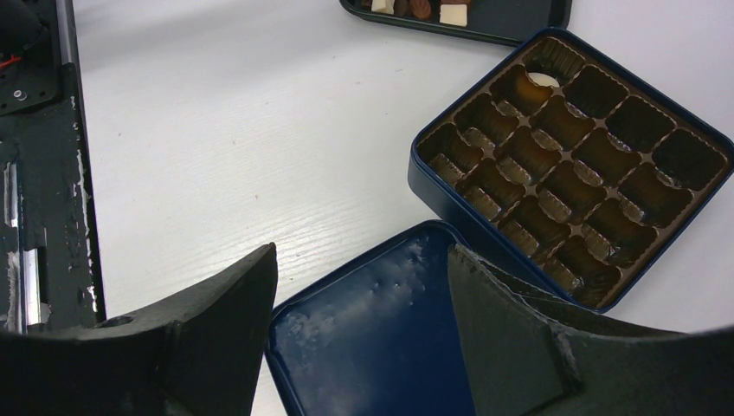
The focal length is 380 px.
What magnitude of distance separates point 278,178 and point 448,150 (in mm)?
158

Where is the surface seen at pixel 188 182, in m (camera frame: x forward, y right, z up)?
(0.358, -0.170, 0.026)

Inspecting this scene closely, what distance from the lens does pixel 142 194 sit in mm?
357

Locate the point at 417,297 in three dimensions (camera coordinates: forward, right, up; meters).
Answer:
(0.307, 0.043, -0.072)

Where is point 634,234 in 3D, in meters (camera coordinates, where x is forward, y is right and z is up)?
(0.280, 0.203, -0.019)

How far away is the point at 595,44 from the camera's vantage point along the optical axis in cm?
38.3

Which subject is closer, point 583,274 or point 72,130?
point 583,274

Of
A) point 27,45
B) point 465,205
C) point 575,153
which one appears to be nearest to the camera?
point 465,205

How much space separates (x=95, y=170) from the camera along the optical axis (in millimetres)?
368

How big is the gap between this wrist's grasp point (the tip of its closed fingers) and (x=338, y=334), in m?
0.17

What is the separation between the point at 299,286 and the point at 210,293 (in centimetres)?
22.9

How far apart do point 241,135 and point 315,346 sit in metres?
0.21

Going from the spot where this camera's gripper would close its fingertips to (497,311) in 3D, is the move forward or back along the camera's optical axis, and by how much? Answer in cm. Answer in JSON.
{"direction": "back", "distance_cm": 5.7}

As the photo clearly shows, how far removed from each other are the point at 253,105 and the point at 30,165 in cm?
22.9

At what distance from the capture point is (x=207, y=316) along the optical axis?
0.08m

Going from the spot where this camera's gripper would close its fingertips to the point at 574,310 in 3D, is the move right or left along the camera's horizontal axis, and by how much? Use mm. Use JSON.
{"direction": "right", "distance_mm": 48}

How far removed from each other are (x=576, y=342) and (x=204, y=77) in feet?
1.41

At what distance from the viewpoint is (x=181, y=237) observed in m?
0.34

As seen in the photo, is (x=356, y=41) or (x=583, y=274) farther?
(x=356, y=41)

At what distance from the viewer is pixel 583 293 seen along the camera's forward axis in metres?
0.27

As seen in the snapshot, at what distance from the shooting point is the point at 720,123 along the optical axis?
0.35 metres

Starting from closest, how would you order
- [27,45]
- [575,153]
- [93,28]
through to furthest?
[575,153] < [27,45] < [93,28]

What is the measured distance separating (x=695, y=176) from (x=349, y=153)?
0.926ft

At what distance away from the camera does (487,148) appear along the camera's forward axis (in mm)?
325

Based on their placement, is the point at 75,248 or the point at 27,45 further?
the point at 27,45

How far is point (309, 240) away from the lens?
1.086ft

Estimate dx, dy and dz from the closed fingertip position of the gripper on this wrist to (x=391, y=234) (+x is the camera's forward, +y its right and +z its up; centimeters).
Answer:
(17.9, 2.5, -0.5)
